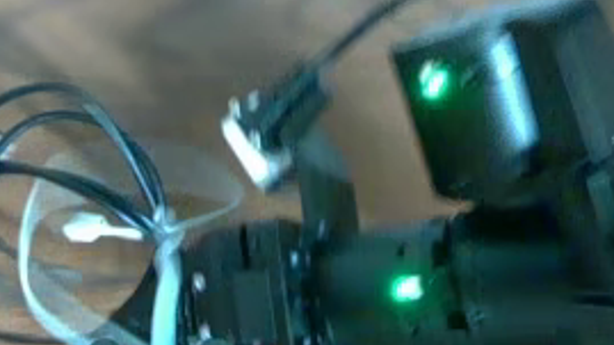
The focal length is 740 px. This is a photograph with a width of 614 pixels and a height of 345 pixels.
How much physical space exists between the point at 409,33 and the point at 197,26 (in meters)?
0.208

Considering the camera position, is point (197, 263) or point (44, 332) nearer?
point (197, 263)

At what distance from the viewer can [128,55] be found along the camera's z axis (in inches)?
18.81

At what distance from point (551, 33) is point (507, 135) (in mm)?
34

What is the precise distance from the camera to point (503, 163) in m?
0.252

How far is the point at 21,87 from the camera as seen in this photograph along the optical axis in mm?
425

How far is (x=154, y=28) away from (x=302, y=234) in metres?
0.247

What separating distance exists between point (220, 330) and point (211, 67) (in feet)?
0.861

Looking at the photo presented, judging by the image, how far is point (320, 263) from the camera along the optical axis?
0.300 metres

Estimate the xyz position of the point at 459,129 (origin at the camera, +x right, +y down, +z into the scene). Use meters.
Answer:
(0.048, -0.015, 0.255)

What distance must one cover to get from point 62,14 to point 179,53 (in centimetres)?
8.5

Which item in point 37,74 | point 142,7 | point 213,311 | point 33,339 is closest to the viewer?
point 213,311

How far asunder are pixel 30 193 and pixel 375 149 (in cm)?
27.2

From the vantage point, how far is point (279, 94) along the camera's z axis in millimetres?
322

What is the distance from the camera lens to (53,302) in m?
0.396

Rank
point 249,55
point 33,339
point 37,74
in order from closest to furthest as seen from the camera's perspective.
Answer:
point 33,339
point 37,74
point 249,55

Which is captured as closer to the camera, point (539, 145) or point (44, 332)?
point (539, 145)

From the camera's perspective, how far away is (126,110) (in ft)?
1.527

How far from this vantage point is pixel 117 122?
1.503 feet

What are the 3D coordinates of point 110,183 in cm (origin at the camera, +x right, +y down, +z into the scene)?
(-11.6, 0.7, 42.7)

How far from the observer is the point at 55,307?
397 mm

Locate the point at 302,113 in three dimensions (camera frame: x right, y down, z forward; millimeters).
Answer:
(-3, -26, 323)

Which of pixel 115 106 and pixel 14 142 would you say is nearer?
pixel 14 142
